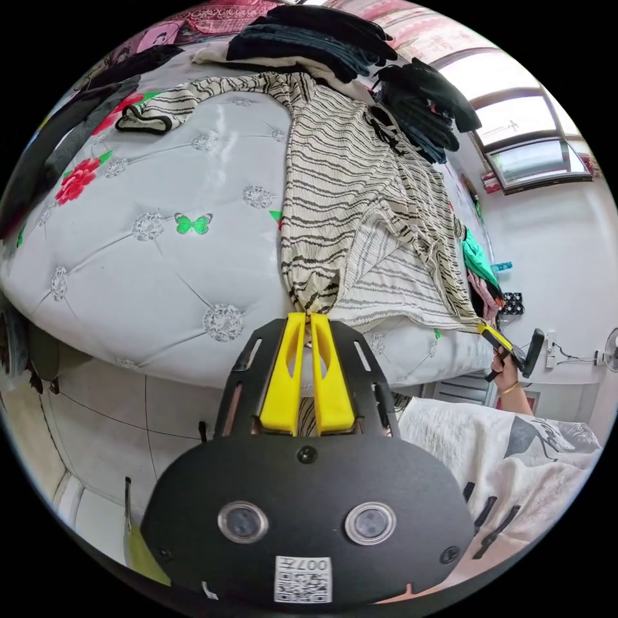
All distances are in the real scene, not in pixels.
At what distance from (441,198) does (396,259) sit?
416 millimetres

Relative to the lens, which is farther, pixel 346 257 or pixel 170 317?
pixel 346 257

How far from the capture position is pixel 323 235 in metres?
0.219

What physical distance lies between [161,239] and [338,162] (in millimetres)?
280

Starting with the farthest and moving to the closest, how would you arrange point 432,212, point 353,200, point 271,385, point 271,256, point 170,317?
point 432,212, point 353,200, point 271,256, point 170,317, point 271,385

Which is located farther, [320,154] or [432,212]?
[432,212]

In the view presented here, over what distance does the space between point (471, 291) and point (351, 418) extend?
0.870 m

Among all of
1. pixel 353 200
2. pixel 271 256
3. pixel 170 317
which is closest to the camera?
pixel 170 317

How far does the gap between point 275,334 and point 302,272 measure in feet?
0.362

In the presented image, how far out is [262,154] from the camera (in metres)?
0.186

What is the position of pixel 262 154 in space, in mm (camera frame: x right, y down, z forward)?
(-65, -220, 186)

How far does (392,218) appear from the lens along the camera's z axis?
28.6 centimetres

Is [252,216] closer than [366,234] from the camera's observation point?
Yes

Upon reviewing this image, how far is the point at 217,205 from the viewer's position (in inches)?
6.26

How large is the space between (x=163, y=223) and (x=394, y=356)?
1.162 ft

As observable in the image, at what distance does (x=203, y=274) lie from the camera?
0.491ft

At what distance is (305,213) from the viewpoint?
0.206 metres

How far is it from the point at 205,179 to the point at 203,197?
2.8 centimetres

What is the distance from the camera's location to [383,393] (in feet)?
0.235

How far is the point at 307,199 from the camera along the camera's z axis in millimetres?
209

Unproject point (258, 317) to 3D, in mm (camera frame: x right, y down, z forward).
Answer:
(-50, 3, 173)

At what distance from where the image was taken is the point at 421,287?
12.87 inches

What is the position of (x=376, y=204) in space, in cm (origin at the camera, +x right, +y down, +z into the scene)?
(11.7, -19.3, 27.1)
